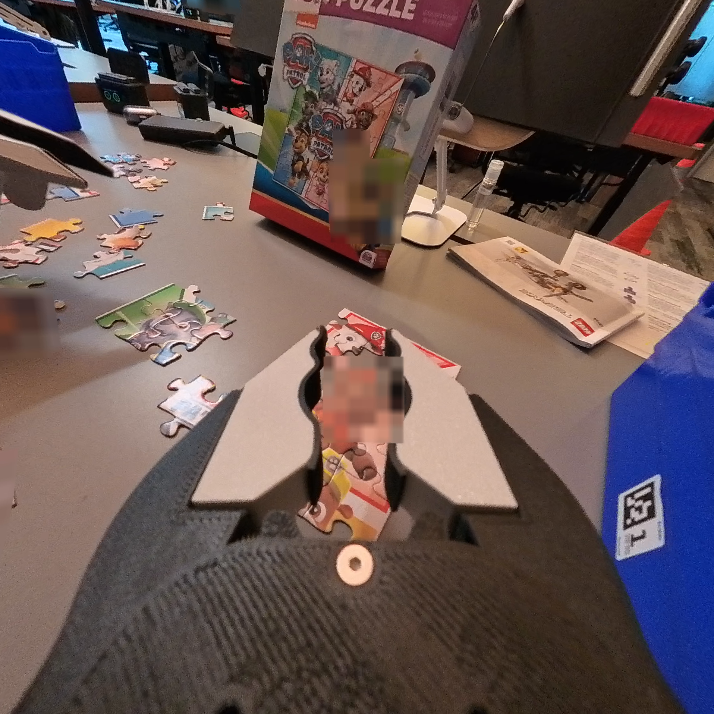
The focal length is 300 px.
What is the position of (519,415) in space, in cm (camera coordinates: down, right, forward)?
(4.4, 12.3, 22.9)

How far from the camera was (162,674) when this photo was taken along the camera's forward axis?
3.9 centimetres

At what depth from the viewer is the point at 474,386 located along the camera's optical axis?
0.796 feet

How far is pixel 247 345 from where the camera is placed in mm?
237

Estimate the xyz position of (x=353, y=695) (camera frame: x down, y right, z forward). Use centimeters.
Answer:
(4.3, 0.0, 3.8)

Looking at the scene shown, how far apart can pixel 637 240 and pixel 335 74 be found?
2.636 metres

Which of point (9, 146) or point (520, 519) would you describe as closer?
point (520, 519)

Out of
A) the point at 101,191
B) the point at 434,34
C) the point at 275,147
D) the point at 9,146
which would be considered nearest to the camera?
the point at 9,146

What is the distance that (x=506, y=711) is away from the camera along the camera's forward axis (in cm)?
3.7

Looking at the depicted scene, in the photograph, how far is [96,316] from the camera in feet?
0.769

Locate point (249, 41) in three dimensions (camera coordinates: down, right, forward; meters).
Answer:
(-0.391, -0.133, 0.373)

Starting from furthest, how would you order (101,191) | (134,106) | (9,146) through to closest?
1. (134,106)
2. (101,191)
3. (9,146)

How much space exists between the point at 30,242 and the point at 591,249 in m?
0.701

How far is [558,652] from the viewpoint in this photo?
0.041m

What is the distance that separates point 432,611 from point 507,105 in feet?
1.230

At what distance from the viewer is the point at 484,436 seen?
0.258 ft

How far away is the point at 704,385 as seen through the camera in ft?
0.502

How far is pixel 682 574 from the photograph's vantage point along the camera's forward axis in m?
0.115

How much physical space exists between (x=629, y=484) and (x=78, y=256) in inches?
18.22

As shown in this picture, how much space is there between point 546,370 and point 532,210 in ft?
10.065

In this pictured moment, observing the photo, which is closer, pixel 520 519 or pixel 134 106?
pixel 520 519

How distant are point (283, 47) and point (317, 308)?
26.2 cm
